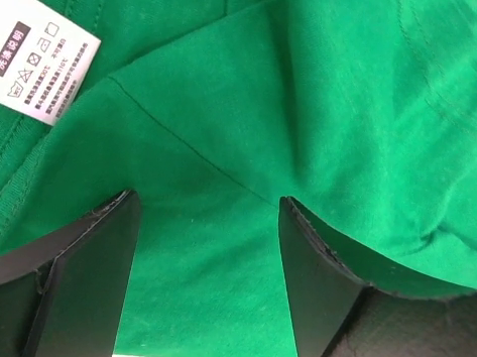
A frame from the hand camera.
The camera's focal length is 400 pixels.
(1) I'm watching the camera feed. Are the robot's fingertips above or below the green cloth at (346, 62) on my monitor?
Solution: below
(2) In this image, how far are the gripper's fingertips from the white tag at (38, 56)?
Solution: approx. 3.0 in
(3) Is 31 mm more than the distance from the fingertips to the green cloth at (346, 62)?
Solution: no
